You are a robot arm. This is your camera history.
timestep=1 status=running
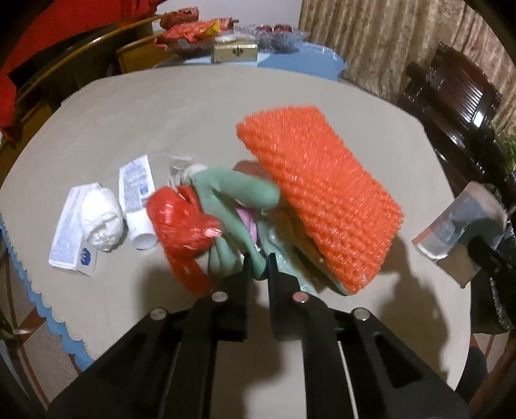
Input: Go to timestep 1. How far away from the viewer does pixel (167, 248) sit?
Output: 13.7 cm
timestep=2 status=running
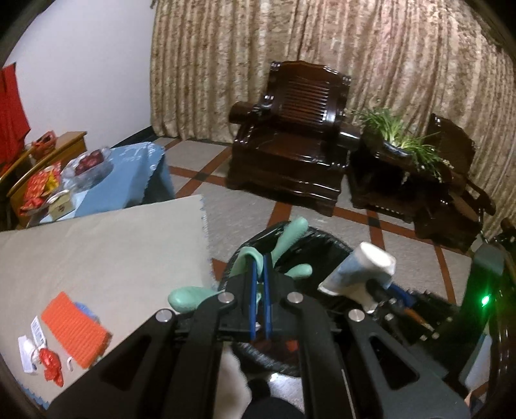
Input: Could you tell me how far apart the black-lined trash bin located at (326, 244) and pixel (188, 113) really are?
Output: 224.2 cm
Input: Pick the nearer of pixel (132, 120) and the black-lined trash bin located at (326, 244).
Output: the black-lined trash bin located at (326, 244)
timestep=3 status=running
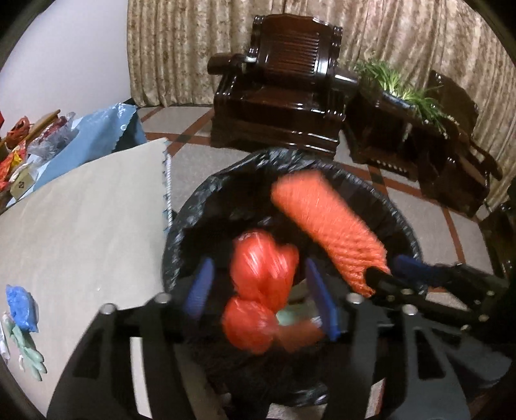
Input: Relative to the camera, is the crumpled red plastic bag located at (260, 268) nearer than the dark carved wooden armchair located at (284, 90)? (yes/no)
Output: yes
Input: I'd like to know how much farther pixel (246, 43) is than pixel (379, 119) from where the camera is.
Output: 25.2 cm
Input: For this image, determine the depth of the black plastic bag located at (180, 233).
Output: 21.6 cm
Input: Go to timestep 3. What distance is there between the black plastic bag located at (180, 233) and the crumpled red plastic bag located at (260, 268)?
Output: 12.6 cm
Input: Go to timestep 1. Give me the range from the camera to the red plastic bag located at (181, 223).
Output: 13.8 cm
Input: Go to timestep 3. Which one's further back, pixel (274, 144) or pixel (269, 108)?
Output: pixel (274, 144)
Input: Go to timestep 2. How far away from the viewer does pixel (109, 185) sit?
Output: 60.9 cm
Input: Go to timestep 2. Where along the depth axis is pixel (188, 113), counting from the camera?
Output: 203.1 cm
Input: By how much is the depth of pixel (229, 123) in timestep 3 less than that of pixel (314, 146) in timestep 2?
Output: 31.2 cm
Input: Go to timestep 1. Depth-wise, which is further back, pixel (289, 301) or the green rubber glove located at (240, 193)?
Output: the green rubber glove located at (240, 193)
